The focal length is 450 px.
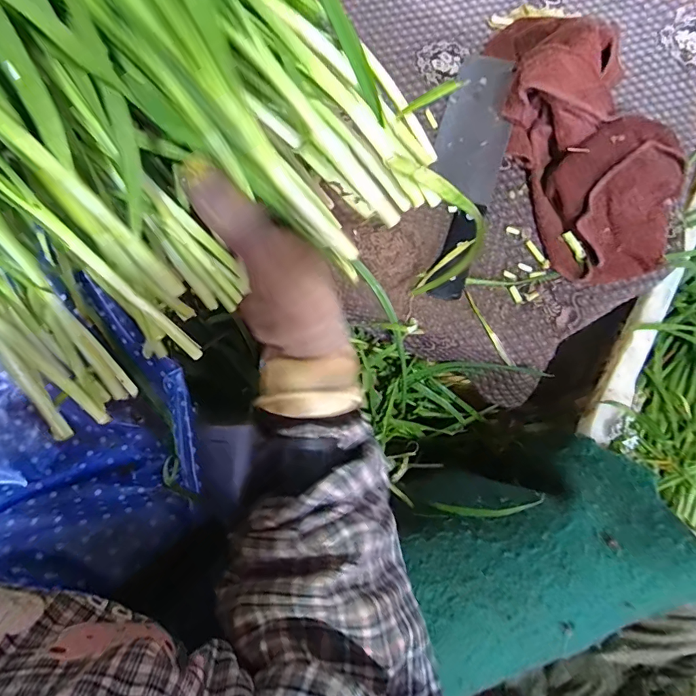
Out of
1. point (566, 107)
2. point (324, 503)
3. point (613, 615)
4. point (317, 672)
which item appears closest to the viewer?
point (317, 672)

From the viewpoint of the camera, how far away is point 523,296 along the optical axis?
423mm

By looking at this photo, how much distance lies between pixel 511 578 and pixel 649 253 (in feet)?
1.03

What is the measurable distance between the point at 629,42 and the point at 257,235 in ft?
1.68

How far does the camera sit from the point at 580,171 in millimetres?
417

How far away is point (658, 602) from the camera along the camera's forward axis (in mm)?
309

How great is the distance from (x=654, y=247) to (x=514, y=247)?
0.12 metres

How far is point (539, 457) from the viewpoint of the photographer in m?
0.44

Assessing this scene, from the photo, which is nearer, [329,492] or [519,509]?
[329,492]

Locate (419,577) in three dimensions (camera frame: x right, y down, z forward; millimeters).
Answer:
(55, 177, 342)

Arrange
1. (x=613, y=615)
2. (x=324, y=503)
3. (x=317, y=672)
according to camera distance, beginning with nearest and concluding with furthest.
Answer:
1. (x=317, y=672)
2. (x=324, y=503)
3. (x=613, y=615)

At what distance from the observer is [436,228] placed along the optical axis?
0.44 meters

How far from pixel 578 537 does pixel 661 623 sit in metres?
0.26

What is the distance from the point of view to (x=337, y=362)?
27.5 cm

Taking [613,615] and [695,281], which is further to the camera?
[695,281]

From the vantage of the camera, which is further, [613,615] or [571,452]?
[571,452]

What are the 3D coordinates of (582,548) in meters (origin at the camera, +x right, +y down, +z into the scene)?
(0.166, 0.142, 0.318)

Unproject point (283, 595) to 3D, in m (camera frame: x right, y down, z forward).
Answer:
(-0.036, 0.137, 0.245)

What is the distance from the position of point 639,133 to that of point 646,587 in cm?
37.9

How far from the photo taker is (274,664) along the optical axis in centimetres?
23.1

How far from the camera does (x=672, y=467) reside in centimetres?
41.2

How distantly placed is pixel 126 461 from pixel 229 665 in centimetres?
21.6

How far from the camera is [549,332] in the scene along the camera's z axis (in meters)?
0.42
